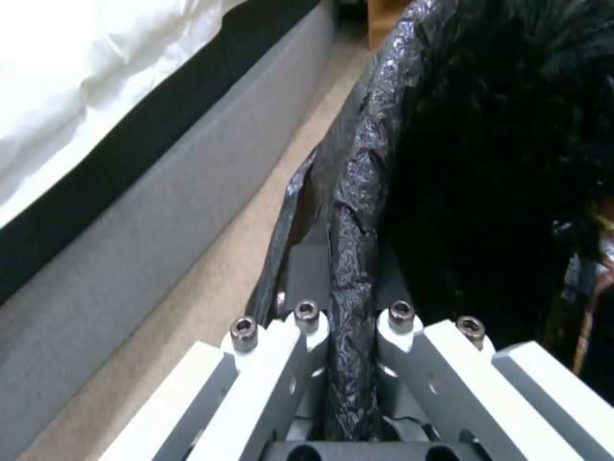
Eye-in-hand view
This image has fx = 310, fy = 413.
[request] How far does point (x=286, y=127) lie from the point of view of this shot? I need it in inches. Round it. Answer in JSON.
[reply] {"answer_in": 33}
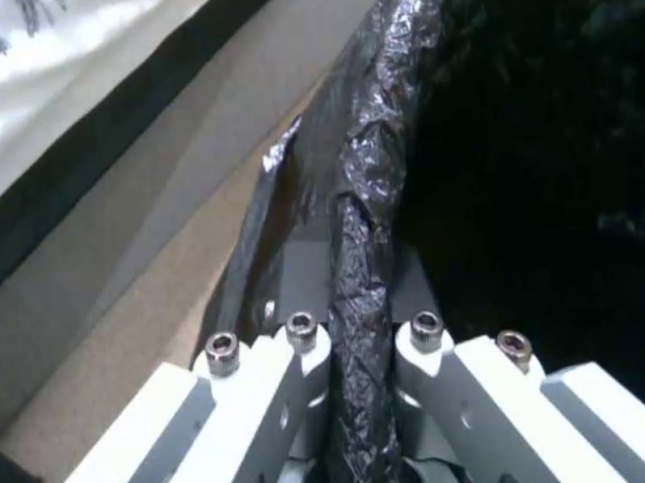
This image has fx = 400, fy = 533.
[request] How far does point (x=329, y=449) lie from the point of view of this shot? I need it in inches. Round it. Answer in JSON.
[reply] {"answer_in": 4}
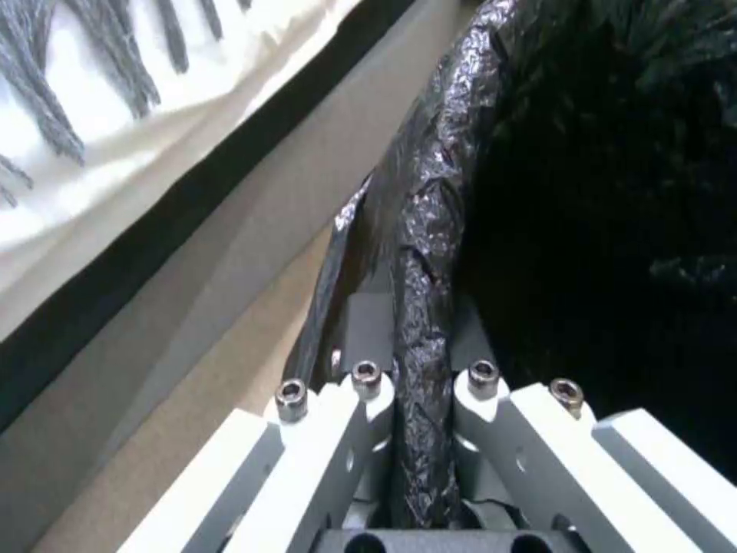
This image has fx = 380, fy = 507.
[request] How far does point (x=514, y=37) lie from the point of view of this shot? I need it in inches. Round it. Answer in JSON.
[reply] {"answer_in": 5}
